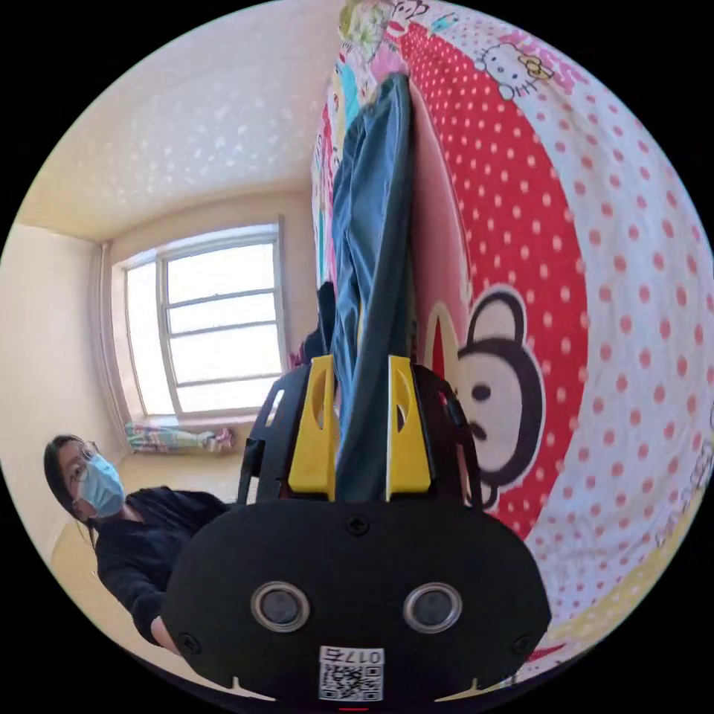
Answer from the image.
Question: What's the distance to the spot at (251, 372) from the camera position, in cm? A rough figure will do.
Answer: About 190 cm from the camera.

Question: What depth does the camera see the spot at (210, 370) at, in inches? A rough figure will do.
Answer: Its depth is about 71 in.

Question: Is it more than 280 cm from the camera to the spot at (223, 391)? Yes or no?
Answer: no

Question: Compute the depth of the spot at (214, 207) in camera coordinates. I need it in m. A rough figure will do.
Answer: Depth: 1.30 m.

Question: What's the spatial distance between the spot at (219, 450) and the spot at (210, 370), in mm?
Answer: Estimated: 792 mm.

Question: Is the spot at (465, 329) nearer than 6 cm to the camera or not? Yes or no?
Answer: no

